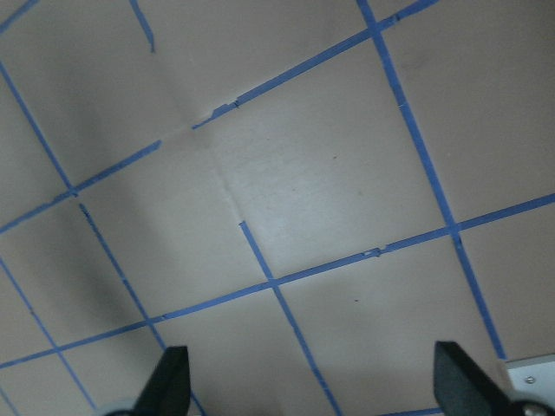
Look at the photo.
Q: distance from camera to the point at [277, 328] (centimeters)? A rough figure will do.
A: ~59 cm
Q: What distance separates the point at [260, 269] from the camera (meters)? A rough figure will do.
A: ~0.56 m
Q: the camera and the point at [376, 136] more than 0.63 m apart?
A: no
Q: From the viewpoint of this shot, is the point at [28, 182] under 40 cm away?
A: no
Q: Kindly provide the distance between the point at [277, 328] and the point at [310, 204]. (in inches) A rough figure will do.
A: ~8 in
